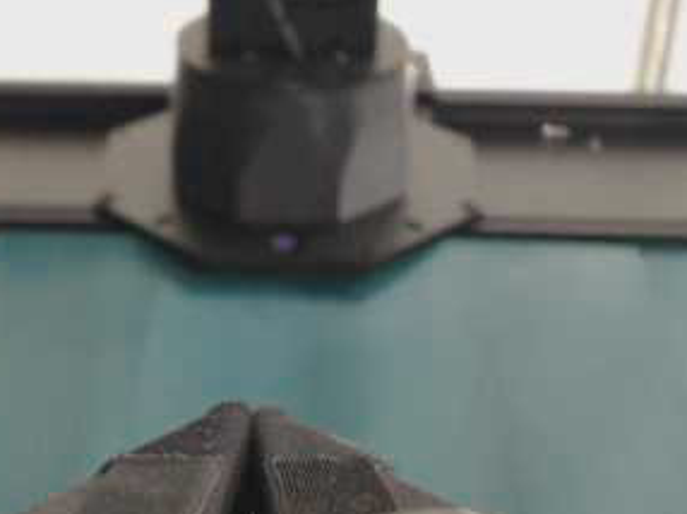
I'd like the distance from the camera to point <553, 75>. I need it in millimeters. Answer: Roughly 1186 millimeters from the viewpoint.
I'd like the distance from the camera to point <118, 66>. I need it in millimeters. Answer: Roughly 1166 millimeters from the viewpoint.
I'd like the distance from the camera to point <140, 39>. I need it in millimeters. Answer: Roughly 1156 millimeters from the viewpoint.
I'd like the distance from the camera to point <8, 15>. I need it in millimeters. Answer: Roughly 1147 millimeters from the viewpoint.
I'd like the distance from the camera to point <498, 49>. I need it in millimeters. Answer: Roughly 1175 millimeters from the viewpoint.
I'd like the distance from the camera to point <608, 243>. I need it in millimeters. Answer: Roughly 782 millimeters from the viewpoint.
